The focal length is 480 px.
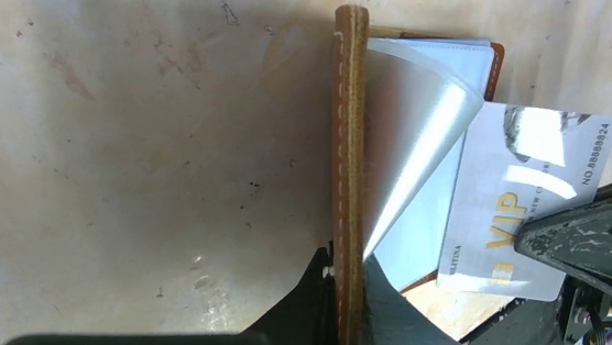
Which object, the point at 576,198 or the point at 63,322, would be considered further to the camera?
the point at 576,198

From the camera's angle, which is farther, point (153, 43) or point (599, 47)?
point (599, 47)

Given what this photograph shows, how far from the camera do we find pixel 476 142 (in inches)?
6.82

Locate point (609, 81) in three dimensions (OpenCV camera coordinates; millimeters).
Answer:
(179, -54, 267)

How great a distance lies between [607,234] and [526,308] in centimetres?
13.8

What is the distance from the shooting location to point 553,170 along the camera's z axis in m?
0.17

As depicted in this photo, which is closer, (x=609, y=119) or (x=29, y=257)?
(x=29, y=257)

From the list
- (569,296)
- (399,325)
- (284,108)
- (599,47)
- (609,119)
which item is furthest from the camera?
(569,296)

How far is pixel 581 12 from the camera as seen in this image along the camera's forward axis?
0.22 m

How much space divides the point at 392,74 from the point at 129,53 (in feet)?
0.20

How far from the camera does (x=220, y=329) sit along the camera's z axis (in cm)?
14.8

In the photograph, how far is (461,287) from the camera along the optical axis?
20.5cm

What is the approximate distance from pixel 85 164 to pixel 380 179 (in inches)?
2.63

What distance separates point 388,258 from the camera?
17.6cm

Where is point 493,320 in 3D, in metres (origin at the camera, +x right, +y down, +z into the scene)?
(0.112, 0.088, 0.270)

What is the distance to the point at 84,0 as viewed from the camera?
101mm

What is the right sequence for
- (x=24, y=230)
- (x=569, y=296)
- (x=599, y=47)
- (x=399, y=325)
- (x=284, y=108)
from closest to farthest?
1. (x=399, y=325)
2. (x=24, y=230)
3. (x=284, y=108)
4. (x=599, y=47)
5. (x=569, y=296)

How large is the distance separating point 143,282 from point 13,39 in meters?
0.06

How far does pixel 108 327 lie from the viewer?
0.412 ft

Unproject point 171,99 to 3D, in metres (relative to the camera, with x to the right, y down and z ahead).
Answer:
(-0.032, -0.017, 0.118)

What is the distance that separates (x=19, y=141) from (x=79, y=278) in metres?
0.04

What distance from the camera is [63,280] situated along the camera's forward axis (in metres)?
0.12

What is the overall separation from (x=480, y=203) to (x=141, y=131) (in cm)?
13.0
